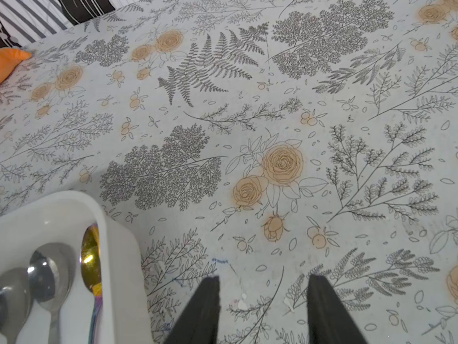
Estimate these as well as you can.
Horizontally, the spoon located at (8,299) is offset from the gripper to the left.
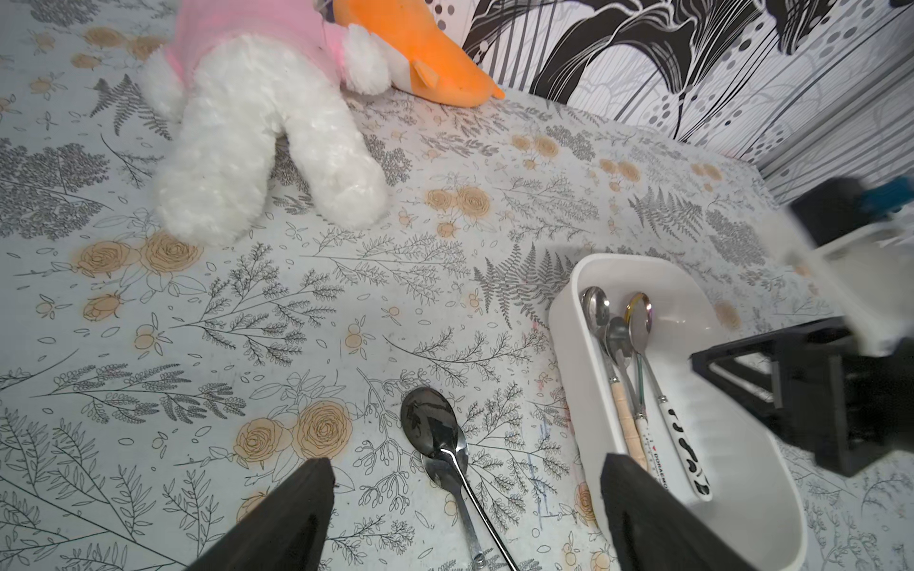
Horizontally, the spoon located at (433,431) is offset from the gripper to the left.
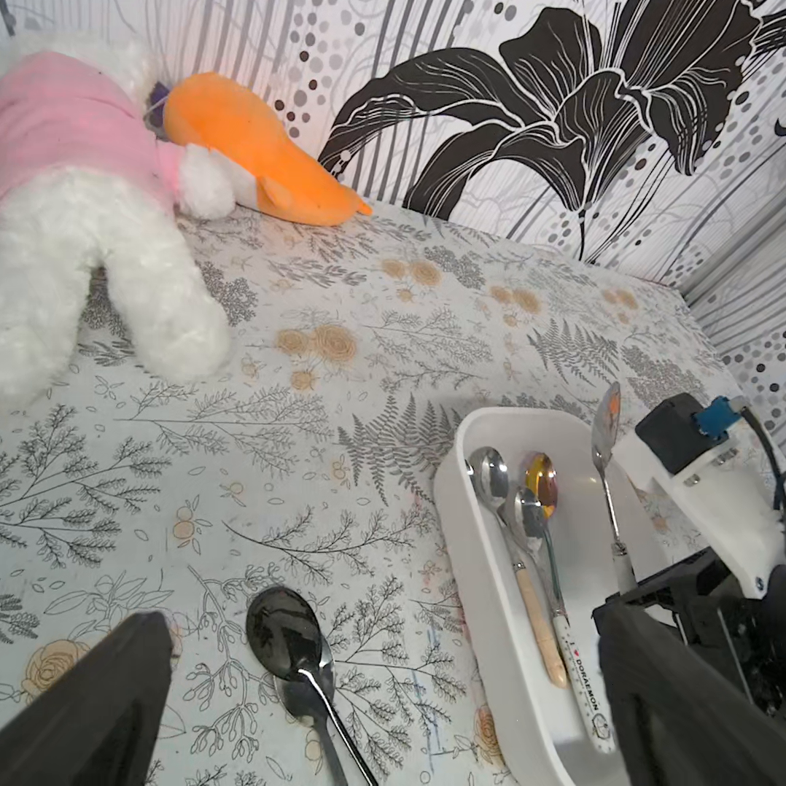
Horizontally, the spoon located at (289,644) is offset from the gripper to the left.
